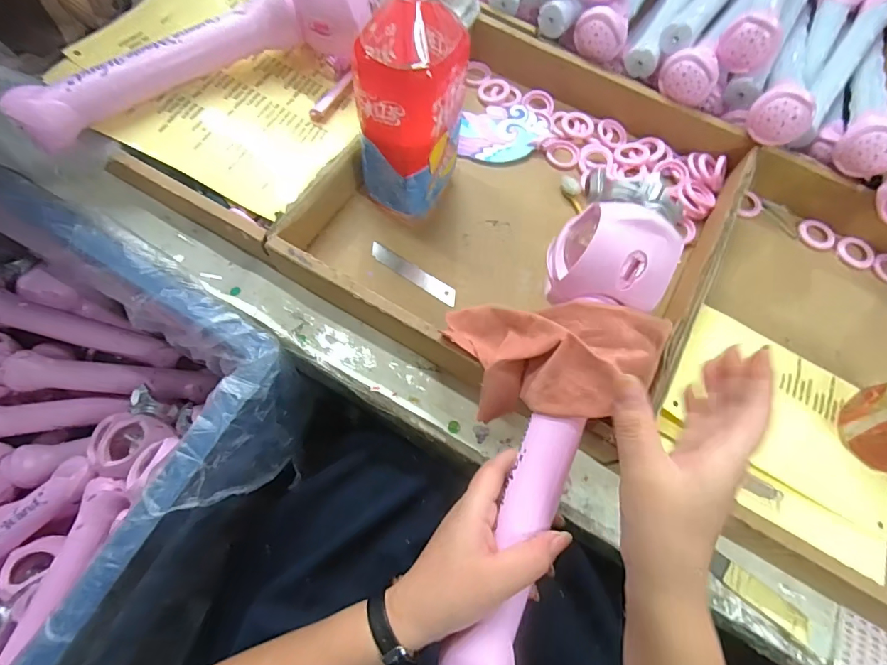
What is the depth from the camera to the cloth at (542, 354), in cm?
33.9
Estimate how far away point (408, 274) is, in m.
0.45
